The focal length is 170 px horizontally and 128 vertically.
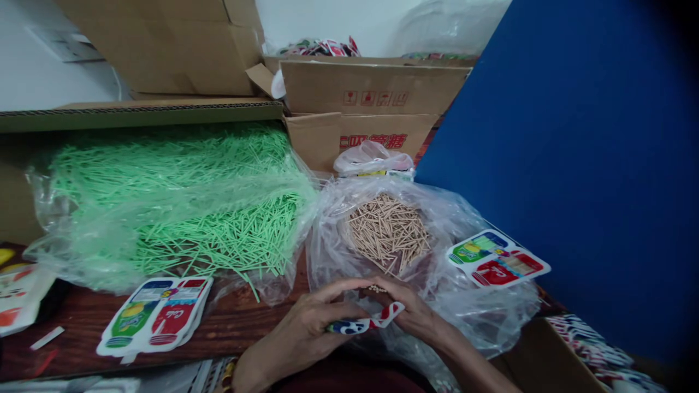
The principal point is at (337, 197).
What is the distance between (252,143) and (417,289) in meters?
0.600

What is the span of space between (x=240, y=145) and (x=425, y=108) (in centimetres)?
56.6

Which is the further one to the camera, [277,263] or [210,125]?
[210,125]

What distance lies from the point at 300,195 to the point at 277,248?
185 millimetres

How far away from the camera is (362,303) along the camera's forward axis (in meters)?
0.306

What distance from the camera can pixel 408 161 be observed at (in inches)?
20.44

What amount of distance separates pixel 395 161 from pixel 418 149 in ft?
0.822

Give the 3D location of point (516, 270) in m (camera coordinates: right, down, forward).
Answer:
(0.358, 0.194, 0.344)

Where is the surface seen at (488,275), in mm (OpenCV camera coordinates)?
(323, 222, 369)

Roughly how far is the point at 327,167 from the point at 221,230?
37.6cm

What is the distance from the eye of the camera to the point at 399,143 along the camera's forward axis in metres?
0.640

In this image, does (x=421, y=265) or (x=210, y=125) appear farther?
(x=210, y=125)

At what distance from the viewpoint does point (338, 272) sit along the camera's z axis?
1.217 feet

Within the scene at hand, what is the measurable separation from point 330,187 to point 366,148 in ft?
0.902

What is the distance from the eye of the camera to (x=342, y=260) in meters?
0.373

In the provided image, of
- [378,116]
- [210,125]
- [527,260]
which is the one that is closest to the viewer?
[527,260]

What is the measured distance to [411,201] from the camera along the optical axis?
512 millimetres

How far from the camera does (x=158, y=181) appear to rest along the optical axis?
0.392 m

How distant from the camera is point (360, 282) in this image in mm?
225

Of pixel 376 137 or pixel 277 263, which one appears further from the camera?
pixel 376 137

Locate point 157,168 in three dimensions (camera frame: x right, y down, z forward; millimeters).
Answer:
(-417, -89, 394)

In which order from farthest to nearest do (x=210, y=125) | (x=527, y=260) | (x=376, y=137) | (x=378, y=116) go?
(x=376, y=137)
(x=378, y=116)
(x=210, y=125)
(x=527, y=260)

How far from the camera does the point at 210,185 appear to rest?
0.413m
